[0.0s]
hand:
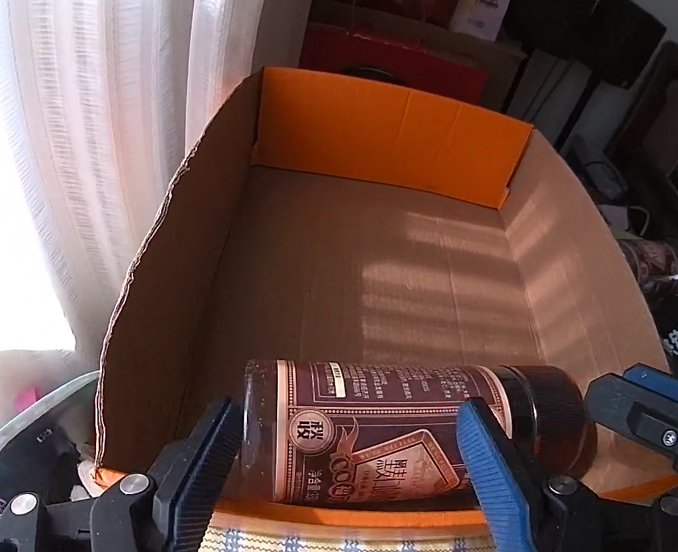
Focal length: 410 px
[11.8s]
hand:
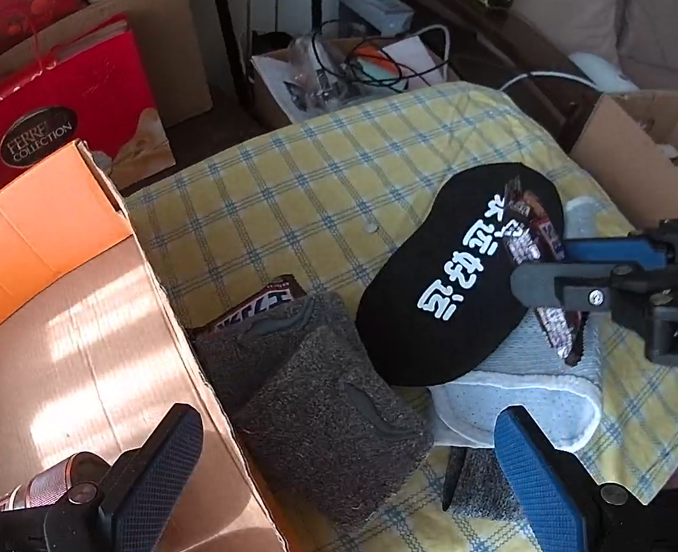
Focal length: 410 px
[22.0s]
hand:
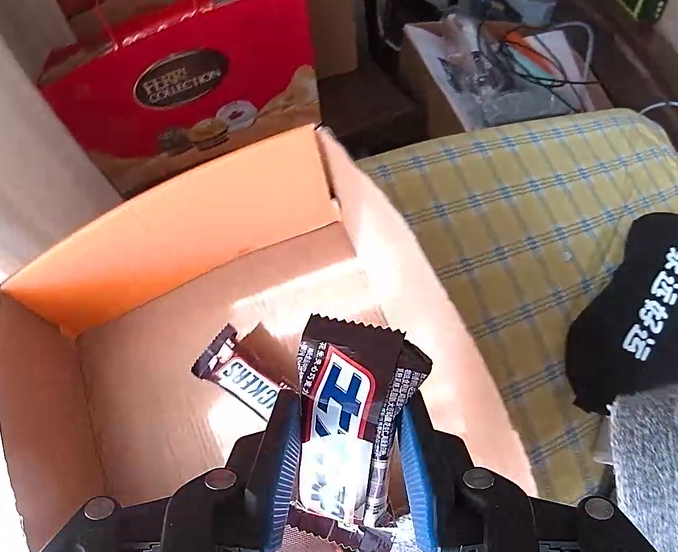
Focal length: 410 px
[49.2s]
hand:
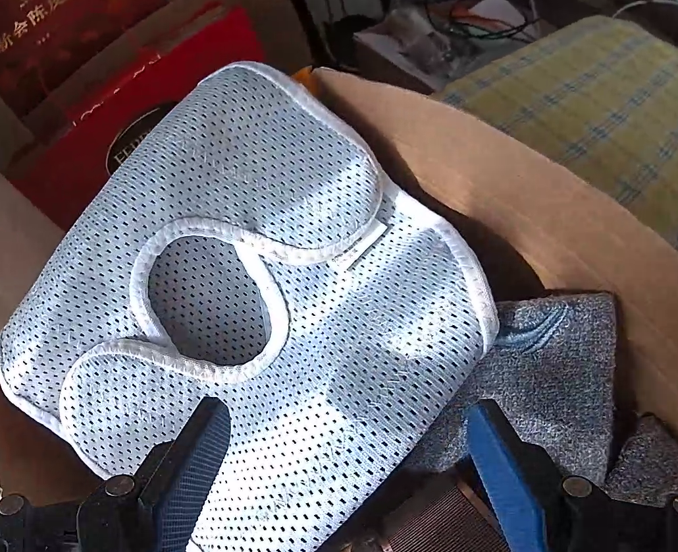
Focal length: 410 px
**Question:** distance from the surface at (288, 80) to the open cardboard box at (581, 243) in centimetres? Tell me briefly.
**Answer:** They're about 13.5 centimetres apart.

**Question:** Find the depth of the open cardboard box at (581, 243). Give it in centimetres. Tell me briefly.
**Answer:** I'd say 12.2 centimetres.

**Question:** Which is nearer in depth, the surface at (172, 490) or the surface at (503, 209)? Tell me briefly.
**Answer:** It looks like the surface at (172, 490) is nearer.

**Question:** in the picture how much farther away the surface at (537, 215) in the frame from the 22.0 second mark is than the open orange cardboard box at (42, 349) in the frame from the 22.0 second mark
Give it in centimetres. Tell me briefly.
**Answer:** Close to 6.6 centimetres.

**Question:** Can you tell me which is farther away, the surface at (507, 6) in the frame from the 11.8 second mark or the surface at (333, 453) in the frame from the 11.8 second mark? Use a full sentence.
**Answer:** My answer is the surface at (507, 6) in the frame from the 11.8 second mark.

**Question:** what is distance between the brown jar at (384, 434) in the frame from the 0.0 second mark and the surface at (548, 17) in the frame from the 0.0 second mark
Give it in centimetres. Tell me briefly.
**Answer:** I get 80.8 centimetres.

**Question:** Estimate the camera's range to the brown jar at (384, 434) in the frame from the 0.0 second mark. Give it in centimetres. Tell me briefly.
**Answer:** Approximately 14.0 centimetres.

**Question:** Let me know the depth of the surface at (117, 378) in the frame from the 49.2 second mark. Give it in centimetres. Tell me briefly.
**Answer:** 14.6 centimetres or so.

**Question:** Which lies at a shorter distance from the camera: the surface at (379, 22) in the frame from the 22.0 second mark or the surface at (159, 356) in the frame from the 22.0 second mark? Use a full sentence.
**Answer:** Pretty sure it's the surface at (159, 356) in the frame from the 22.0 second mark.

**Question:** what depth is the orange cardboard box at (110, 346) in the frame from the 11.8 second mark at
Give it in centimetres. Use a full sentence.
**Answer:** The camera is 23.4 centimetres from the orange cardboard box at (110, 346) in the frame from the 11.8 second mark.

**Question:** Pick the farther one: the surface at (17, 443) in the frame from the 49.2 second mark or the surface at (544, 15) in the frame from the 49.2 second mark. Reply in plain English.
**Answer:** Farther: the surface at (544, 15) in the frame from the 49.2 second mark

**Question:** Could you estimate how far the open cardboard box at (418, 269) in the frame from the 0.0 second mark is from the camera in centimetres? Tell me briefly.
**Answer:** About 29.2 centimetres.

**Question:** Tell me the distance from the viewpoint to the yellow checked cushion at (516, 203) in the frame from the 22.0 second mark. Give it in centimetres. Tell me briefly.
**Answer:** It's about 29.7 centimetres away.

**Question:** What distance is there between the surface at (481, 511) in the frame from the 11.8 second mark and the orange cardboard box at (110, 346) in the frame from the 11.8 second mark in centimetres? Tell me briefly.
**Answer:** About 24.5 centimetres, straight-line.

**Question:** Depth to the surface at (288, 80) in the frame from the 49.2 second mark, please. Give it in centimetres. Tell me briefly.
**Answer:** Maybe 16.3 centimetres.

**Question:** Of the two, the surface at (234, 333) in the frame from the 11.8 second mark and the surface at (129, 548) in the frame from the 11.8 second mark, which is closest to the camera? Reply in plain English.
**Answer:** The surface at (129, 548) in the frame from the 11.8 second mark.

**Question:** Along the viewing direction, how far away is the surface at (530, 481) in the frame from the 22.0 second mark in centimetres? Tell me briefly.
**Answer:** Around 13.8 centimetres.

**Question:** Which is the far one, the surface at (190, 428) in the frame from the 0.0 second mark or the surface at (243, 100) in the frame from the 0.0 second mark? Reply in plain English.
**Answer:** Probably the surface at (243, 100) in the frame from the 0.0 second mark.

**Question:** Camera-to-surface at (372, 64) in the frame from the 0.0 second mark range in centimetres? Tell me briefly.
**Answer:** Its depth is about 51.6 centimetres.

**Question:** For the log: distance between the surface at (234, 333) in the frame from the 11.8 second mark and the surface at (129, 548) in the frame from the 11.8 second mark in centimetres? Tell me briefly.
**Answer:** Straight line: 14.6 centimetres.

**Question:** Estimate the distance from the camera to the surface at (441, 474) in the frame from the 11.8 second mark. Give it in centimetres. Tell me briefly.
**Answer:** Roughly 20.3 centimetres from the viewpoint.

